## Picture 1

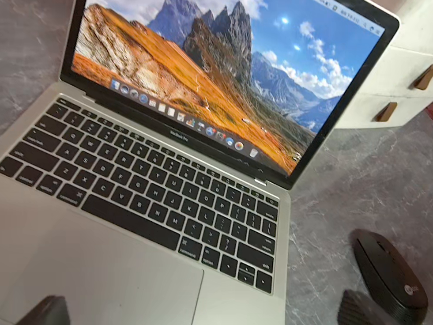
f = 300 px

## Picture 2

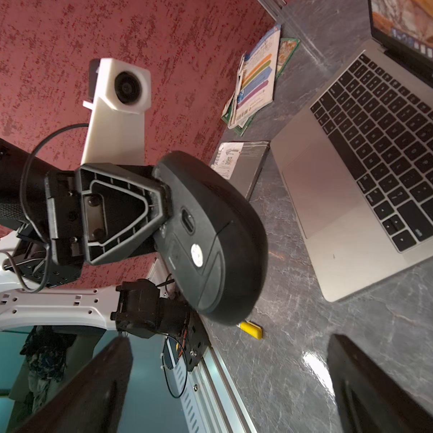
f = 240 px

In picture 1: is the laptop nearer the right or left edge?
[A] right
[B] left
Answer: [B] left
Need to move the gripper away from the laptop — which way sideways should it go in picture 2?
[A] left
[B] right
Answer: [A] left
